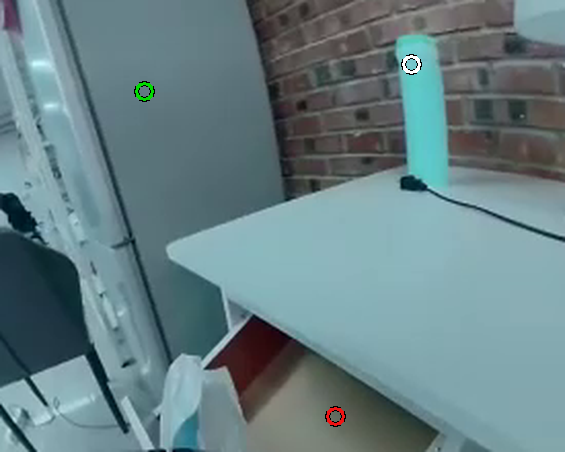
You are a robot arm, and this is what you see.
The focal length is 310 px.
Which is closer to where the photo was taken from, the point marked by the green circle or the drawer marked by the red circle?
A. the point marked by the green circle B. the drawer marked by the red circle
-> B. the drawer marked by the red circle
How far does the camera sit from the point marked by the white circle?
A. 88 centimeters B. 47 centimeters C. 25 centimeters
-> B. 47 centimeters
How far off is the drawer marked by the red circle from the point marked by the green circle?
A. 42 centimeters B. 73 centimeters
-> B. 73 centimeters
